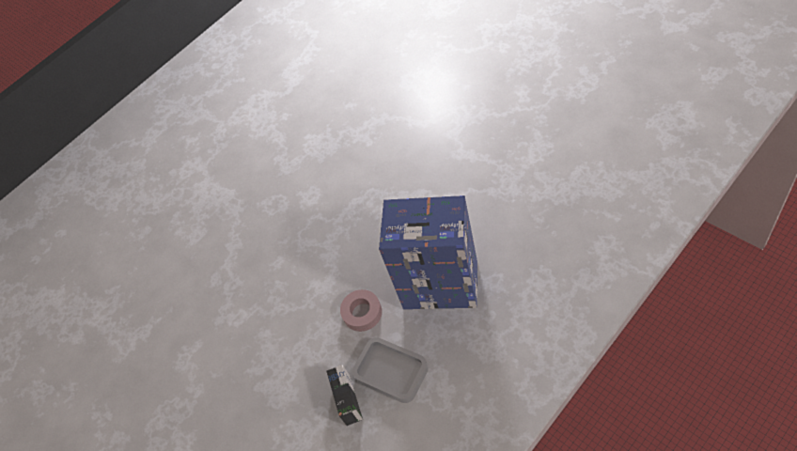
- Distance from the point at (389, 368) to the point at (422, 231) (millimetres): 222 mm
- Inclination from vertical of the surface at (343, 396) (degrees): 90 degrees
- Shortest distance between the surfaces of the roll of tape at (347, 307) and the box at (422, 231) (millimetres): 33 mm
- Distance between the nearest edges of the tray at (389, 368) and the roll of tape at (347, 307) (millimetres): 24 mm
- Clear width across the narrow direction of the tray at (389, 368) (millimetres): 56 mm
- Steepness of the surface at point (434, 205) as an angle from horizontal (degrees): 0 degrees
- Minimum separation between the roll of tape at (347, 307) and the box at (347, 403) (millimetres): 71 mm
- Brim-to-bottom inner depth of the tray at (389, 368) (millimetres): 10 mm
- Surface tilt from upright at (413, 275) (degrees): 0 degrees
